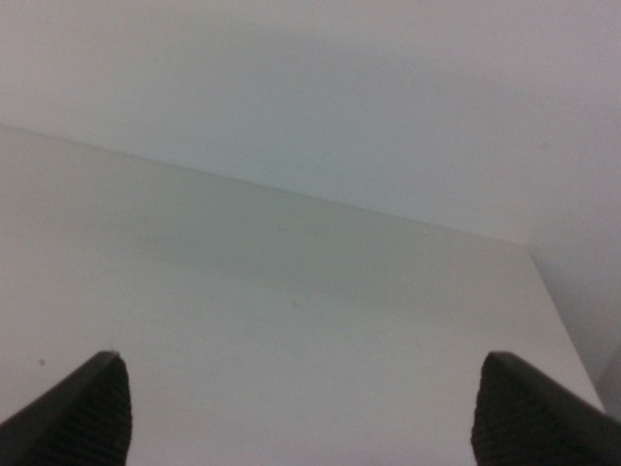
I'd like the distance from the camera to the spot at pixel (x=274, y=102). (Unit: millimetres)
624 mm

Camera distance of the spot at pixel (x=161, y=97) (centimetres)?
63.4 cm

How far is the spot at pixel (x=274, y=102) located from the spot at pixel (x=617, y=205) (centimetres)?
37.8 cm

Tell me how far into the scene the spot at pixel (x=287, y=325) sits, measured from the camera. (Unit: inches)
17.4 in

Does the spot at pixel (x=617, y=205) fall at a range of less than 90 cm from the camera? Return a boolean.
True

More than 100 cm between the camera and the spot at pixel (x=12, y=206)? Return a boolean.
False

